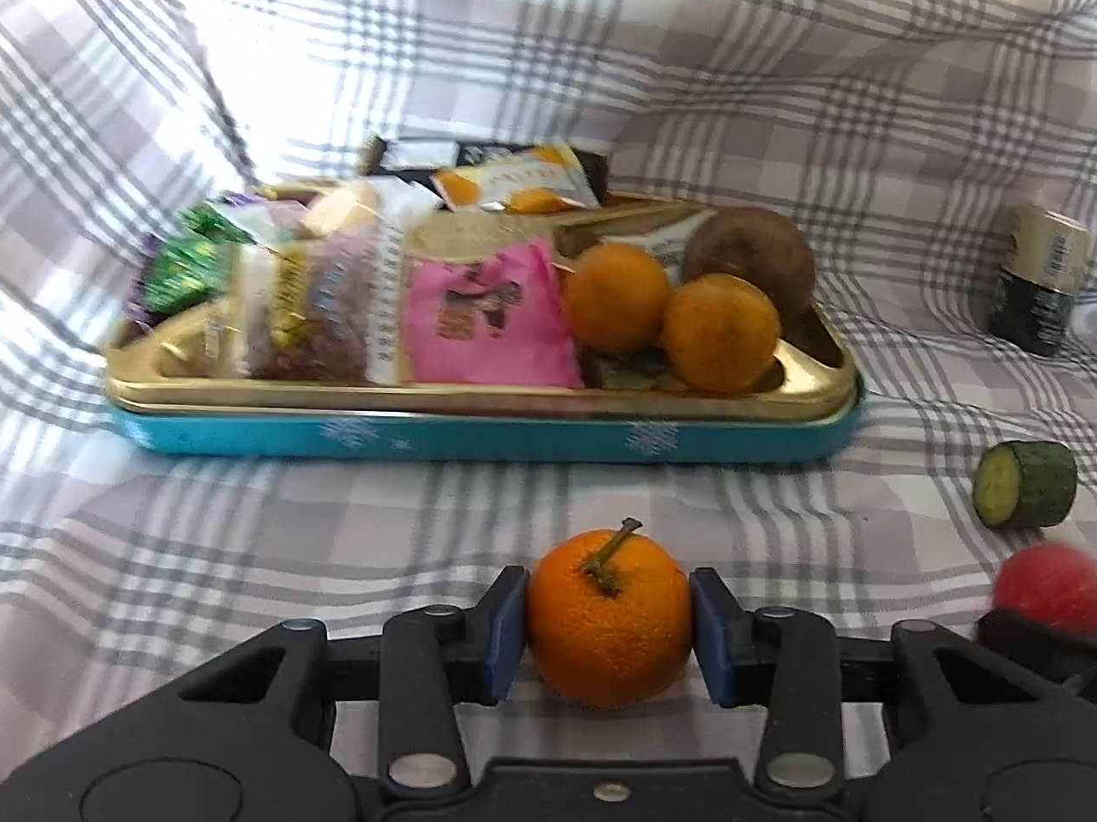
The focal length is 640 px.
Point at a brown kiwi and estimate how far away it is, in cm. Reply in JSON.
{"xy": [749, 250], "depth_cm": 24.4}
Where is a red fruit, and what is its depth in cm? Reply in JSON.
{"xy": [1049, 589], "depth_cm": 14.8}
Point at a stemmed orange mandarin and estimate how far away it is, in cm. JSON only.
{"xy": [608, 615], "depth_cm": 12.7}
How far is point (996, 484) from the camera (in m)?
0.220
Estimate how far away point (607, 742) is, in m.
0.147
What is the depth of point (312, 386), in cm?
19.2
